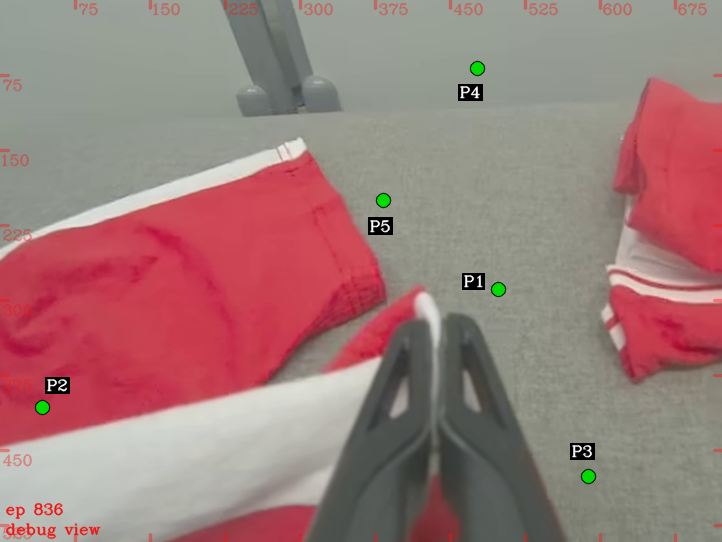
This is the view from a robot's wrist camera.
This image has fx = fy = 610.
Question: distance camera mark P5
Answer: 0.332 metres

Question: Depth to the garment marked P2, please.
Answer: 0.261 metres

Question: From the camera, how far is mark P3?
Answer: 0.203 metres

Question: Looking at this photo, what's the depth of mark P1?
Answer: 0.269 metres

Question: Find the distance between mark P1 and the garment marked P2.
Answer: 0.196 metres

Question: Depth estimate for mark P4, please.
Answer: 0.650 metres

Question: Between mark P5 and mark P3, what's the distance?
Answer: 0.181 metres

